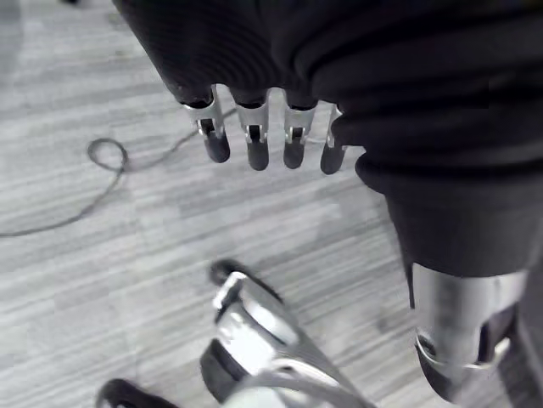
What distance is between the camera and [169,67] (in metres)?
0.08

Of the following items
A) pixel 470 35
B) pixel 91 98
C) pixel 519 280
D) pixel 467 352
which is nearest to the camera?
pixel 470 35

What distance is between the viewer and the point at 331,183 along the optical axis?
685mm

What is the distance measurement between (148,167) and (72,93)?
244 mm

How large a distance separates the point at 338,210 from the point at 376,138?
0.61m

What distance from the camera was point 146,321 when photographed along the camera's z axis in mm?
529

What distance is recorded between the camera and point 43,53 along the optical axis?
581 millimetres

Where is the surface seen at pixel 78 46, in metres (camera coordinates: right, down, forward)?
(-0.486, -0.403, 0.603)

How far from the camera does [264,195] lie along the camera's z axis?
637 mm

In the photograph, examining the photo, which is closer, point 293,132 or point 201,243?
point 293,132

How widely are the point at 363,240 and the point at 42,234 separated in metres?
0.73

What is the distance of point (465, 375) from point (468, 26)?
0.637 ft

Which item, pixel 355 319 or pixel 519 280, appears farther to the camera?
pixel 355 319

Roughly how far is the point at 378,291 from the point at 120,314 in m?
0.60

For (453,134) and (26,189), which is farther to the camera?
(26,189)

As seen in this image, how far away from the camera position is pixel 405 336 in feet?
2.12

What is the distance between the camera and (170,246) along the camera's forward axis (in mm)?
565

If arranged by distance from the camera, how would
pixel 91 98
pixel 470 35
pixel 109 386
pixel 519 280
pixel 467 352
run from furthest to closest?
pixel 91 98, pixel 109 386, pixel 467 352, pixel 519 280, pixel 470 35

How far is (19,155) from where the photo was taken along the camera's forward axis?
0.53 metres

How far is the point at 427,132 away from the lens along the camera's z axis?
0.230ft

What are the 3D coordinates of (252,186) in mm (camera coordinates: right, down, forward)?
(-67, -65, 635)

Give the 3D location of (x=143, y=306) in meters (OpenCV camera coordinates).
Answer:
(-0.285, 0.198, 0.533)

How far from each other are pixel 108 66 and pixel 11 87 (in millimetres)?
210
